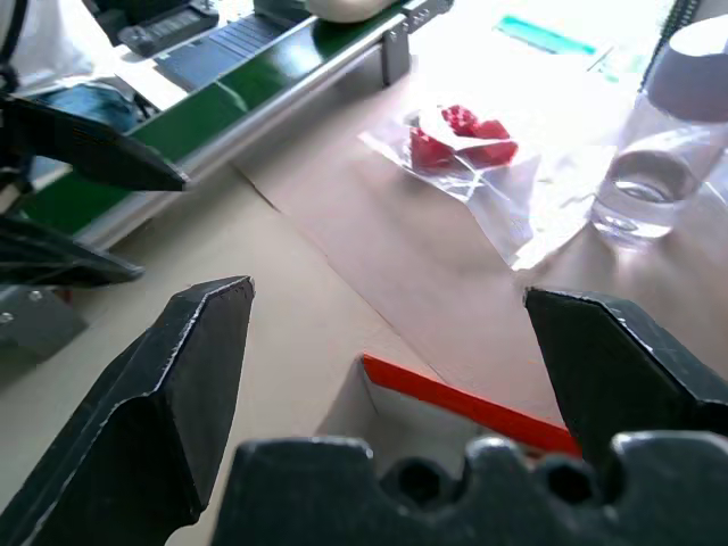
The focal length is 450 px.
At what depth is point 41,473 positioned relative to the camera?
5.3cm

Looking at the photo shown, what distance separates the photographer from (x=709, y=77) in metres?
0.25

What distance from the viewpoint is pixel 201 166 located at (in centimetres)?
41.2

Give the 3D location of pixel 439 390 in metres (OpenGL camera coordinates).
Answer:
(0.037, -0.055, -0.213)

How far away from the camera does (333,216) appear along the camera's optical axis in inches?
15.52

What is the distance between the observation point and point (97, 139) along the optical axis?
0.19 m

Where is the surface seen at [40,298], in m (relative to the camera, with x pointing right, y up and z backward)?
(-0.233, -0.017, -0.324)

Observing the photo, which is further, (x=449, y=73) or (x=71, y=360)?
(x=449, y=73)

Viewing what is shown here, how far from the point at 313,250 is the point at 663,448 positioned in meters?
0.33

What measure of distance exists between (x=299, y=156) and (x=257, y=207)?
7.4cm

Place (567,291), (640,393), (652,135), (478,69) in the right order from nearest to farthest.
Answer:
1. (640,393)
2. (567,291)
3. (652,135)
4. (478,69)

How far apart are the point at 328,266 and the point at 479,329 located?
0.12m

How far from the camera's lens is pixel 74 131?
0.609ft

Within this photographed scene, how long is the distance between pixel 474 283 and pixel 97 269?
24.9 cm

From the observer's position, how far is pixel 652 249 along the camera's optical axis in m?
0.33

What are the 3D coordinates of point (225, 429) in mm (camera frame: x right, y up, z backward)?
(-23, -27, -77)

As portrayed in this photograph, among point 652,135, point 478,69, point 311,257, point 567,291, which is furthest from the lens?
point 478,69

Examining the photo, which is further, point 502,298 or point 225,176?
point 225,176

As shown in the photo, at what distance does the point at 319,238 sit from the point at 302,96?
165 mm

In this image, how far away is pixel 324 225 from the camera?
0.39m

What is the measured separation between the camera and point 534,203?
14.34 inches
